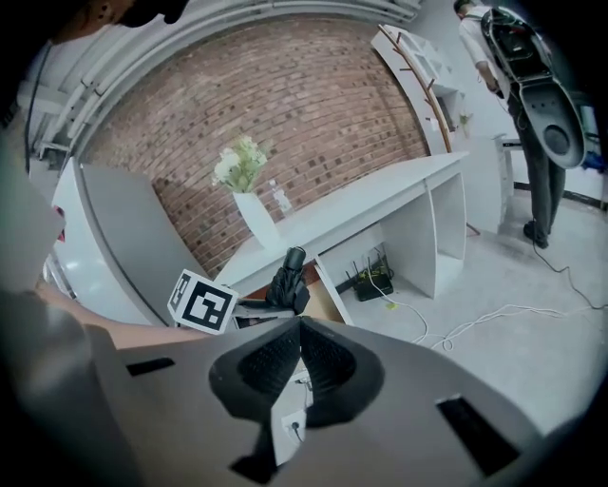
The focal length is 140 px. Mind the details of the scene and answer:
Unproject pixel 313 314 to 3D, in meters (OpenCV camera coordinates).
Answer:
(0.032, 0.238, 0.463)

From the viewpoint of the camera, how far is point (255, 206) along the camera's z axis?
39.6 centimetres

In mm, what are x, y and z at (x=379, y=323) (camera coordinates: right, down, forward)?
(442, 462, 723)

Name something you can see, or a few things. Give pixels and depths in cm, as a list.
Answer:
- umbrella [289, 282]: 26.4 cm

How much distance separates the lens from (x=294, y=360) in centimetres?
9.6

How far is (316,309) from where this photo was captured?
18.44 inches

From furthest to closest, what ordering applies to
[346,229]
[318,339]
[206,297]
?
[346,229] > [206,297] > [318,339]

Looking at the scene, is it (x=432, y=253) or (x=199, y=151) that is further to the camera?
(x=199, y=151)

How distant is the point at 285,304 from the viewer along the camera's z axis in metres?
0.251

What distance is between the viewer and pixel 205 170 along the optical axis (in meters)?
0.728

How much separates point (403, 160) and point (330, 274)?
1.111 metres

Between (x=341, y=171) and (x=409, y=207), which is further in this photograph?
(x=341, y=171)

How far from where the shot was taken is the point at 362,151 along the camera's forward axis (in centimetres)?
88.0

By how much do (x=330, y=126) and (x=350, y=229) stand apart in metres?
0.865

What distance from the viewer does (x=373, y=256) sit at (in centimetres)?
101.5

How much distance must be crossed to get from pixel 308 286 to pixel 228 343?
483mm

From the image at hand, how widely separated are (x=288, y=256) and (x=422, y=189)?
0.556 metres

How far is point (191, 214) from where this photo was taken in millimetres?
781
